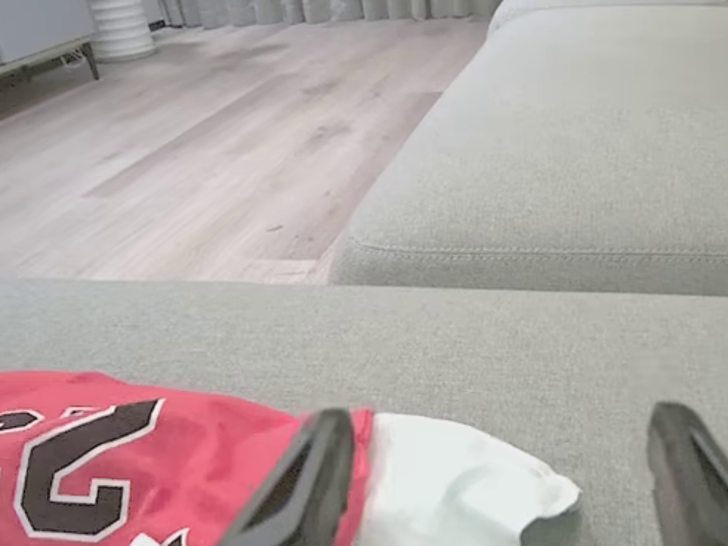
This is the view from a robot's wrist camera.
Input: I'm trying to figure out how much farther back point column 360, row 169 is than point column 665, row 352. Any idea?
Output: 59.3 inches
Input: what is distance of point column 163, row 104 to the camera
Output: 107.6 inches
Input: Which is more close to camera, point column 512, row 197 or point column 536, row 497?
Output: point column 536, row 497
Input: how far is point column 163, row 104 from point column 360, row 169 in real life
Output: 44.2 inches
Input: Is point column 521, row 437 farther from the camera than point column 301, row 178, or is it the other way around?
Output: point column 301, row 178
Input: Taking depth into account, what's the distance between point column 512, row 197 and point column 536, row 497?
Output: 17.6 inches
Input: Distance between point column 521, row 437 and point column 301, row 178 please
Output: 62.5 inches
